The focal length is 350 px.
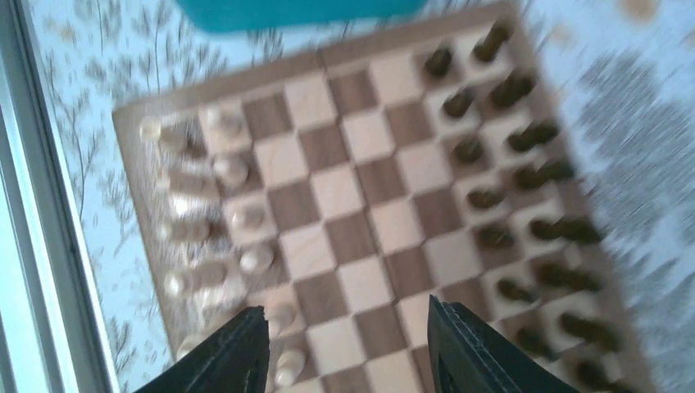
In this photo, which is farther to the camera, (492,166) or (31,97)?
(31,97)

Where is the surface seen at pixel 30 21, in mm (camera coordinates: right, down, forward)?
(-237, -133, 260)

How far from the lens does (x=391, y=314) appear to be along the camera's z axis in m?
0.22

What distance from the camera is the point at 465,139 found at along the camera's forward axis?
230 mm

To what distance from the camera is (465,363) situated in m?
0.07

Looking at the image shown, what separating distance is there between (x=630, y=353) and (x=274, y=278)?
0.23 metres

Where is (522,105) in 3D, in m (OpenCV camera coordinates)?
(0.117, -0.064, 0.235)

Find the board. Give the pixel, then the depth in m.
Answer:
[328, 190], 0.227 m

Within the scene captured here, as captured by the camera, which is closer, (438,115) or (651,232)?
(438,115)

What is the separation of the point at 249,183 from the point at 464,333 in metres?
0.18

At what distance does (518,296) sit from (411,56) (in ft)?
0.55

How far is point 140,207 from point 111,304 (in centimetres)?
7.7

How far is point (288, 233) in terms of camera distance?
0.23 meters

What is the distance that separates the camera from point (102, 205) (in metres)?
0.25

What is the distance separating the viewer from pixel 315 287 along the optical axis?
0.729 ft

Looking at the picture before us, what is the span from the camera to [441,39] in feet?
0.78

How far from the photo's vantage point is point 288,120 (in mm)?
231
